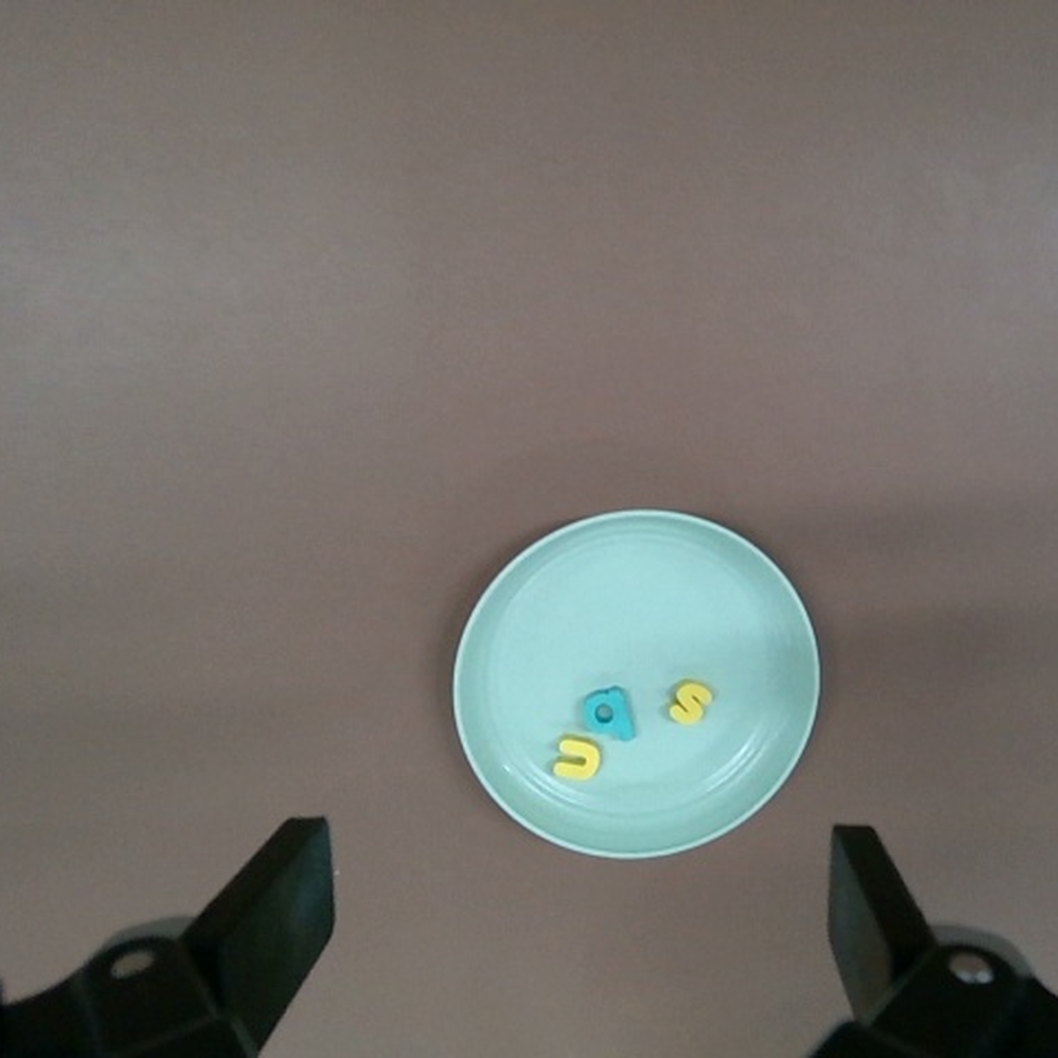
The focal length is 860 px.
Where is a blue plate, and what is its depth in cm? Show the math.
Location: (635, 600)
Edges: (455, 684), (816, 684)
Size in pixels = 816 − 455 = 361 px
True size ≈ 19.7 cm
Distance = focal length × true size ÷ size in pixels = 860 × 19.7 ÷ 361 = 46.9 cm
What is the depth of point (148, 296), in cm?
42.3
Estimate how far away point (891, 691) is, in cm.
50.3
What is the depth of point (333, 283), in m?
0.431
